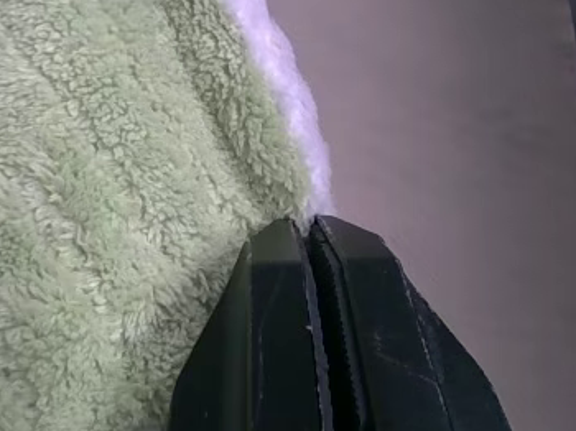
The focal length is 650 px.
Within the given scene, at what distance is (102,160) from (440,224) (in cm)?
5.5

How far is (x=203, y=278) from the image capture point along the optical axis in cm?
9.4

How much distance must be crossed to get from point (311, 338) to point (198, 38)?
2.34 inches

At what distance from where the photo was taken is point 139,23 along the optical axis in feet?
0.349

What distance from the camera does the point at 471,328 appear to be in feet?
0.332

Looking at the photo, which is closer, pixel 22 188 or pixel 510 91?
pixel 22 188

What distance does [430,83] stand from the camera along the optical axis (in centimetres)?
12.2

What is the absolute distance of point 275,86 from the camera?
11.3 centimetres

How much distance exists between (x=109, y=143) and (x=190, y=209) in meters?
0.016

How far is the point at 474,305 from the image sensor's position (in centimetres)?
10.4

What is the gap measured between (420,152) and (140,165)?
4.9cm

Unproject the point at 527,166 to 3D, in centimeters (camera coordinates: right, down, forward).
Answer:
(4.3, -0.9, 12.1)

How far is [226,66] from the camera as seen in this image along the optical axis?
110 mm

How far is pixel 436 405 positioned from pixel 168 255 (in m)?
0.043

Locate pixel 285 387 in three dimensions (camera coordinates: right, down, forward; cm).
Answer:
(0.0, 1.7, 6.5)

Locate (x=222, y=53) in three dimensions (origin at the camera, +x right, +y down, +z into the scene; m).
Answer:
(-0.011, -0.028, 0.110)

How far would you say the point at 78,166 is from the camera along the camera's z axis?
93 mm

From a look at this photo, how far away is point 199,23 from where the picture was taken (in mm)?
111

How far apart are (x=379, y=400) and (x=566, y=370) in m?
0.053

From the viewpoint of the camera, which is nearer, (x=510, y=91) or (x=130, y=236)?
(x=130, y=236)
